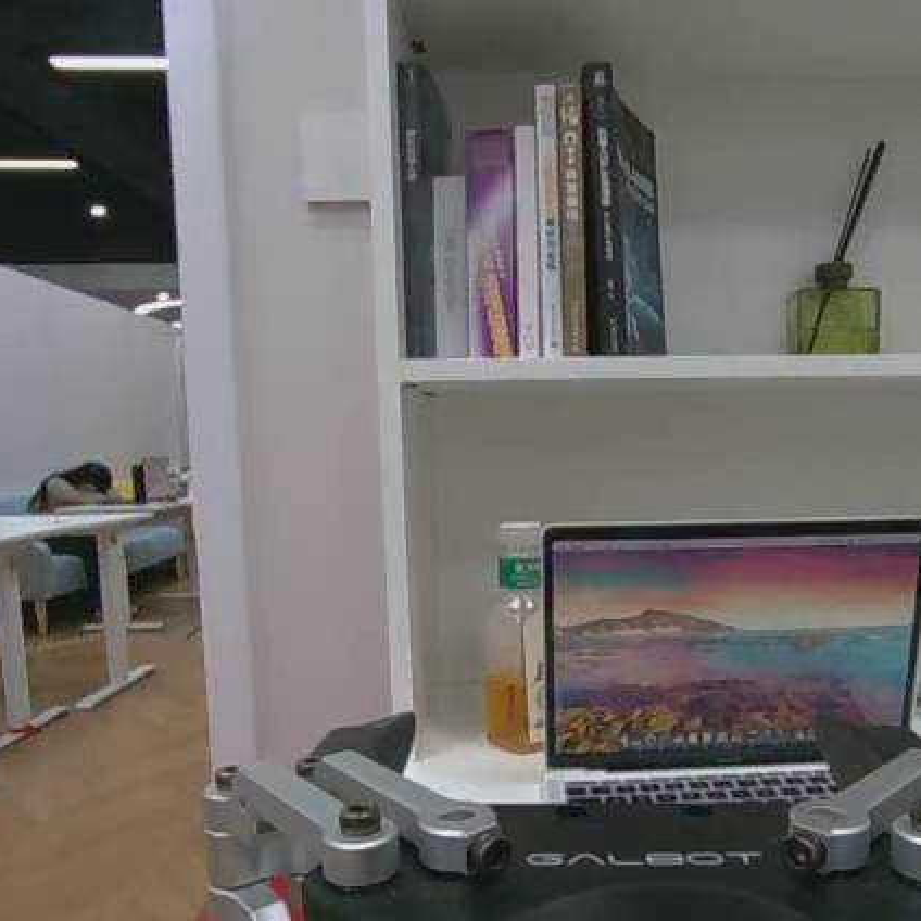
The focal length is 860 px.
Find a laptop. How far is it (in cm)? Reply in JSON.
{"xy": [733, 663], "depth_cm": 64.8}
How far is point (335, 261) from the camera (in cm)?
89.6
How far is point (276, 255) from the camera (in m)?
0.891
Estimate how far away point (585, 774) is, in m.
0.656
